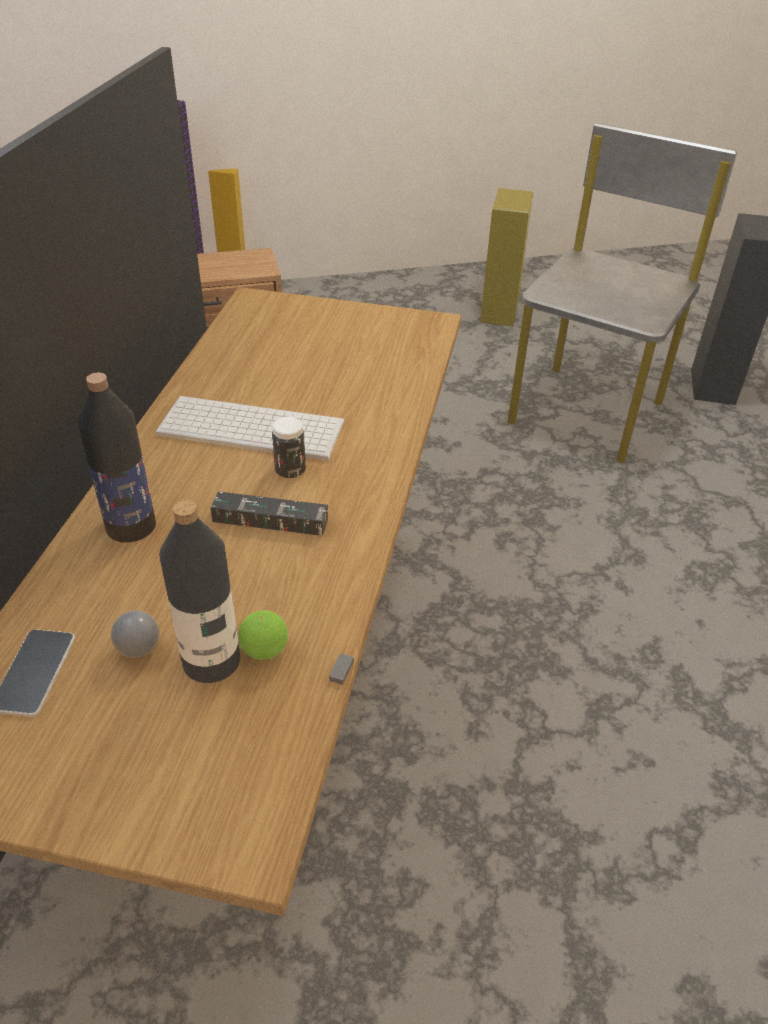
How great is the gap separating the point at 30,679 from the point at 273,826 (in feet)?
1.447

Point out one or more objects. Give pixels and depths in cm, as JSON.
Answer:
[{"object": "ball", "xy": [135, 634], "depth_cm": 127.8}, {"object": "block", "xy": [341, 668], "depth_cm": 130.2}]

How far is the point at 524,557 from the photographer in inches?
94.41

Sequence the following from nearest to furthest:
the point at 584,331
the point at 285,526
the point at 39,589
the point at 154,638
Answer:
the point at 154,638 < the point at 39,589 < the point at 285,526 < the point at 584,331

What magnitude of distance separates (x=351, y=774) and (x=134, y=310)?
1128mm

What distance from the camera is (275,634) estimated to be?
1.288 meters

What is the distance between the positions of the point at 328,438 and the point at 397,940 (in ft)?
3.174

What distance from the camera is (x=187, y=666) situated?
1.279m

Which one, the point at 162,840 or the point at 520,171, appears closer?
the point at 162,840

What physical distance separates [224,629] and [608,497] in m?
1.651

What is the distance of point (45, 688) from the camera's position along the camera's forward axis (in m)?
1.267

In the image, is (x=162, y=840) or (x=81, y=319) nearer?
(x=162, y=840)

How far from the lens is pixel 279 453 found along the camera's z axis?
1.611 m

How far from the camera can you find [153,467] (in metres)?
1.668

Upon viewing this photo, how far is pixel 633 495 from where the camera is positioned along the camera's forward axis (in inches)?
102.68

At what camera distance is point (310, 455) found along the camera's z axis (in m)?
1.693

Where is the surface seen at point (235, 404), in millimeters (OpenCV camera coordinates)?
(-311, -225, 1808)

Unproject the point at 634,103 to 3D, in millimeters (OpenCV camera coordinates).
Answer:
(1007, -1643, 3470)
